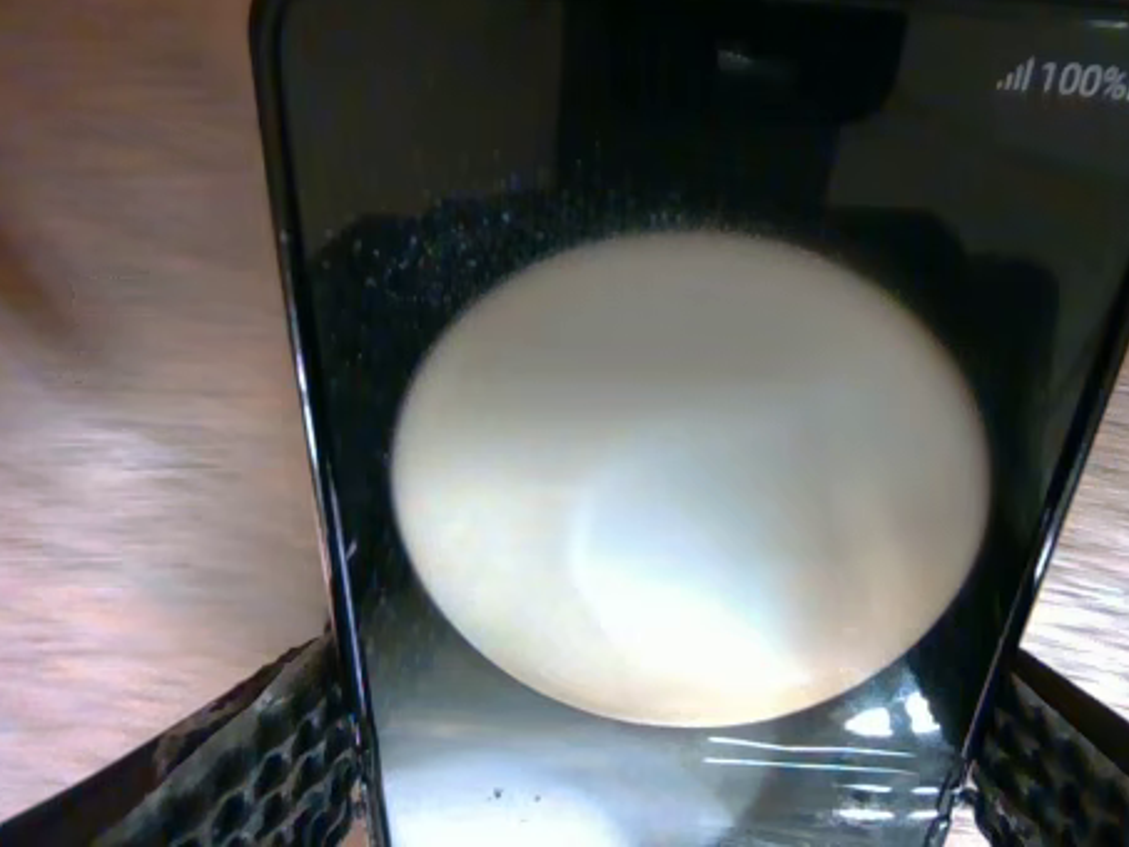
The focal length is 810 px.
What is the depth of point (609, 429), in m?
0.069
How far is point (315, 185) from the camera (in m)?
0.062
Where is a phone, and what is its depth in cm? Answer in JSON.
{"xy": [925, 123], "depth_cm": 5.9}
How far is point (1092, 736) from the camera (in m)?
0.073
